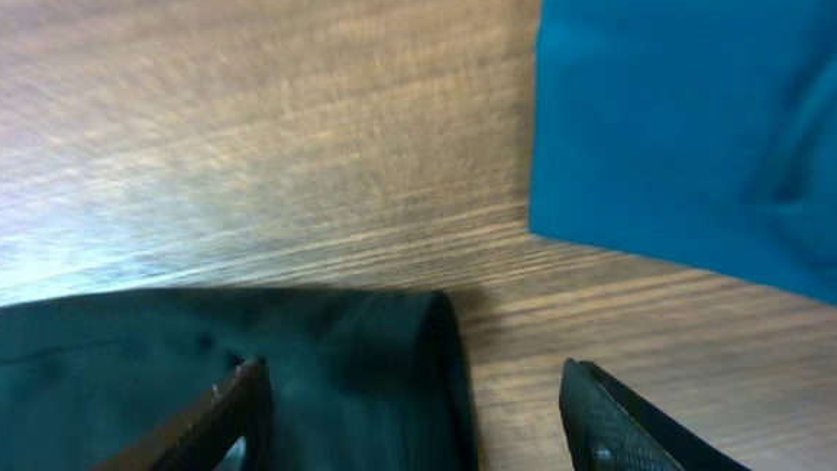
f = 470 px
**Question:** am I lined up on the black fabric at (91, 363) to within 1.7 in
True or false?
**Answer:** false

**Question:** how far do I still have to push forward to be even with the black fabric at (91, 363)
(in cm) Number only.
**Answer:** 3.5

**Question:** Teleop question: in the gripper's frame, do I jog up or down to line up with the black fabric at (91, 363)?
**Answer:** down

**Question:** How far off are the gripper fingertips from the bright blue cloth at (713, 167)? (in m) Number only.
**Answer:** 0.094

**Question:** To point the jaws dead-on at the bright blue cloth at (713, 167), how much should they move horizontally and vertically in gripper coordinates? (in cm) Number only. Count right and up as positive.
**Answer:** [7.6, 2.9]

